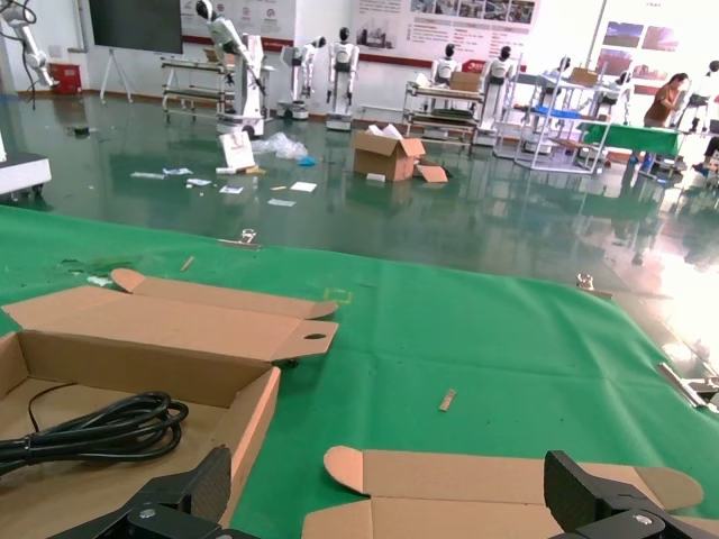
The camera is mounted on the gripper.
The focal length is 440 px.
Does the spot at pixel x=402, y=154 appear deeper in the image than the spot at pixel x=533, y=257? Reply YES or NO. YES
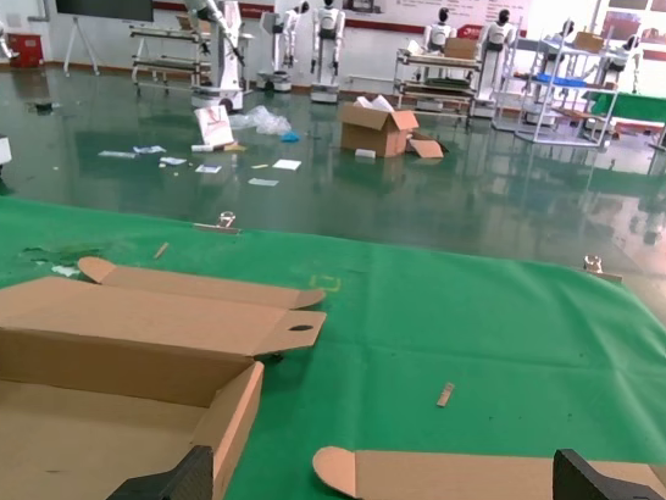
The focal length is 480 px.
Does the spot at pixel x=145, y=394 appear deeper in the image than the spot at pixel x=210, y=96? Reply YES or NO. NO
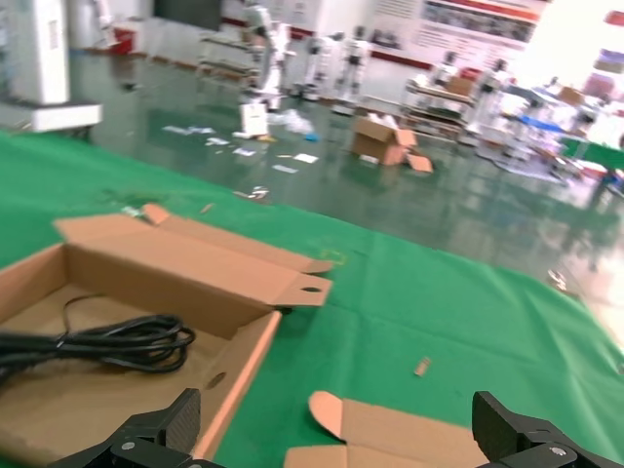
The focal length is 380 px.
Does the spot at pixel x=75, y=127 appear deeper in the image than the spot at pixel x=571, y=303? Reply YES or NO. YES
